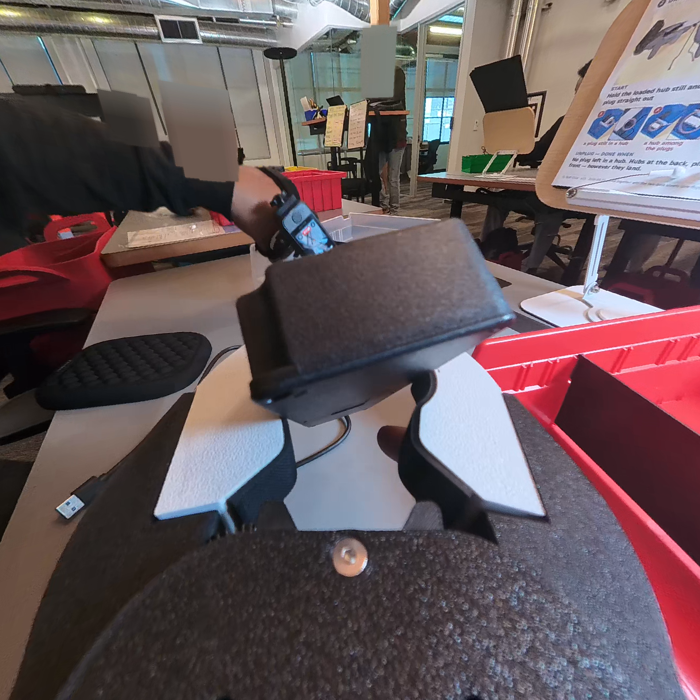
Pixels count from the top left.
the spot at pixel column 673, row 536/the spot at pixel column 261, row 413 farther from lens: The spot at pixel column 673, row 536
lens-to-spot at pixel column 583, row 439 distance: 9.6 inches
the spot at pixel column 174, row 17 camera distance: 188.4 inches
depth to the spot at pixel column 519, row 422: 3.2 inches
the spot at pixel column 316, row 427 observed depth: 11.4 inches
